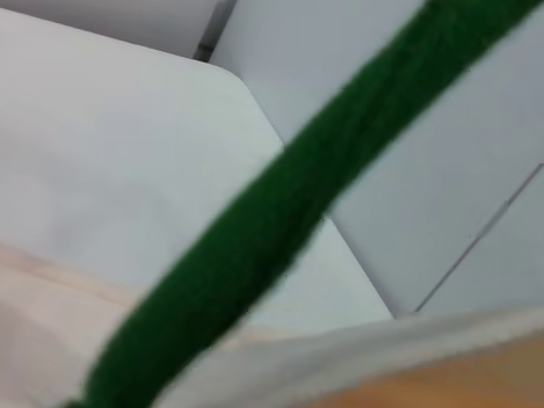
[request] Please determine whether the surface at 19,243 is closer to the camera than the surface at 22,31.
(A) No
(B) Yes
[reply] B
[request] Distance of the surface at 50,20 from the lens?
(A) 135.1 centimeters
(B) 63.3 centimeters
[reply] B
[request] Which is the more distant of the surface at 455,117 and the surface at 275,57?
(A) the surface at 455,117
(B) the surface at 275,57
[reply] B
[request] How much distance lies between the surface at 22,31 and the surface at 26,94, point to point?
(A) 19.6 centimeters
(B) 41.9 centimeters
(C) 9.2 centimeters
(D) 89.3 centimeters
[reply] C
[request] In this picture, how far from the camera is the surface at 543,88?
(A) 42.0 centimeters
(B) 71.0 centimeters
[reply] A
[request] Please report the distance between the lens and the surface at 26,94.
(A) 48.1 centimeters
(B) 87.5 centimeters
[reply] A
